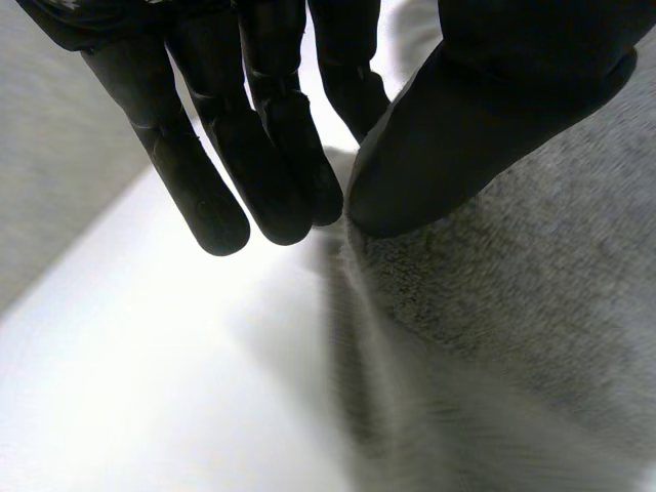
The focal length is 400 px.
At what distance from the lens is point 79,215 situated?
0.612 metres

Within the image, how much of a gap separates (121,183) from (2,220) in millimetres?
162

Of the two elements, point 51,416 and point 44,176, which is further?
point 44,176

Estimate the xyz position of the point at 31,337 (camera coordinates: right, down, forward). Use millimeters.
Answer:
(-371, 110, 496)

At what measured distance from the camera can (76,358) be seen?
425 millimetres

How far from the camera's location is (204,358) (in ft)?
1.140

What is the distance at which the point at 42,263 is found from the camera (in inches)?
23.47

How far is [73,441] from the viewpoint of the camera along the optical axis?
0.352 metres

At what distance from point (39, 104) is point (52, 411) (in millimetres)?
410

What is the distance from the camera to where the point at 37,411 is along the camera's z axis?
0.397 meters

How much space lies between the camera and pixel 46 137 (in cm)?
55.9

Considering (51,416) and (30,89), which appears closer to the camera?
(51,416)

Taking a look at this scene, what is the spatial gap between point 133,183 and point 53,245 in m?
0.148

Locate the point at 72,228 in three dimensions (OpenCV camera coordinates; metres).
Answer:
(-0.392, -0.033, 0.610)

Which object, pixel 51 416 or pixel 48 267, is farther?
pixel 48 267

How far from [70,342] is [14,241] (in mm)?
229

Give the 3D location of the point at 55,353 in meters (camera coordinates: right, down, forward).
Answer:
(-0.307, 0.117, 0.448)

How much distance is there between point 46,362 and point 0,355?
0.118 meters

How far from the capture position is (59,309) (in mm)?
509

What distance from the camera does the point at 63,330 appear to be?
47.1cm

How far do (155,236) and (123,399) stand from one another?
215 mm
